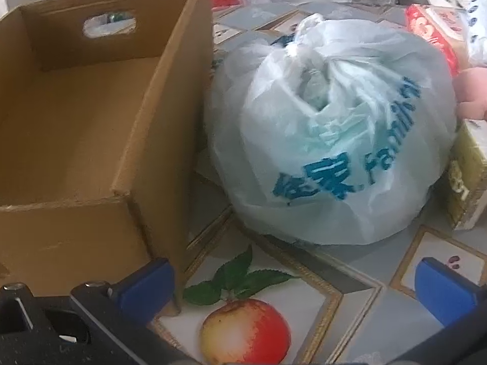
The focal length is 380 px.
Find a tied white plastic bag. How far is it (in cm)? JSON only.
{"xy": [332, 143], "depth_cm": 23.6}
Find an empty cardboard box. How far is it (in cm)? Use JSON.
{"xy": [40, 133], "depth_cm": 36.2}
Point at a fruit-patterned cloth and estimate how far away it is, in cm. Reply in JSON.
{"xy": [241, 329], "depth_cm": 23.1}
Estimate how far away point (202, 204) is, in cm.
30.4
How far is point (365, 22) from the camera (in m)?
0.309
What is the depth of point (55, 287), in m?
0.205
